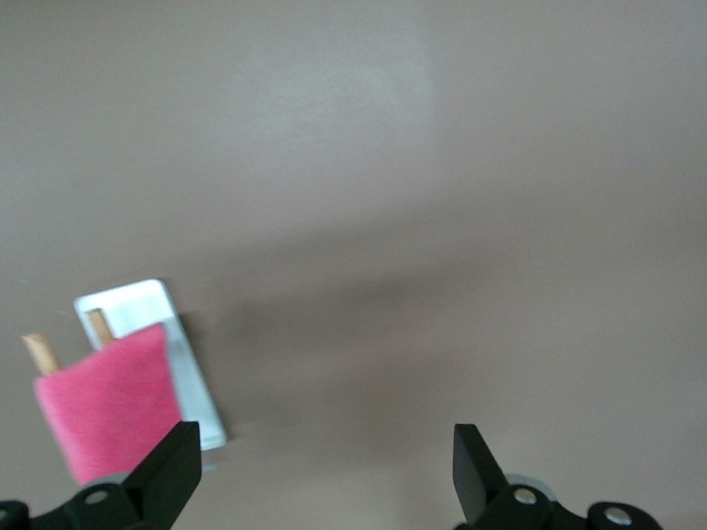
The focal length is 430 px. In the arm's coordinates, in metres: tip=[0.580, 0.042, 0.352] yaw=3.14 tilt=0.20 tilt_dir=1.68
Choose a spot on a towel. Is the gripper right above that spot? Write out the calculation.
Towel: at (112, 403)
Spot straight below the gripper: (340, 236)
Error right in the picture ≈ -0.219 m
Error up in the picture ≈ -0.124 m
Picture right, in the arm's axes = (cos(yaw), sin(yaw)) = (cos(3.14), sin(3.14)) = (-1.000, 0.002)
Picture up, in the arm's axes = (-sin(yaw), cos(yaw)) = (-0.002, -1.000)
Move = error right · picture right + error up · picture up = -0.219 · (-1.000, 0.002) + (-0.124) · (-0.002, -1.000) = (0.219, 0.124) m
Goal = tip + move = (0.580, 0.042) + (0.219, 0.124) = (0.799, 0.166) m
Distance to move = √(0.219² + 0.124²) = 0.252 m
Lined up (within 0.02 m)? 0.252 ≥ 0.02, so no
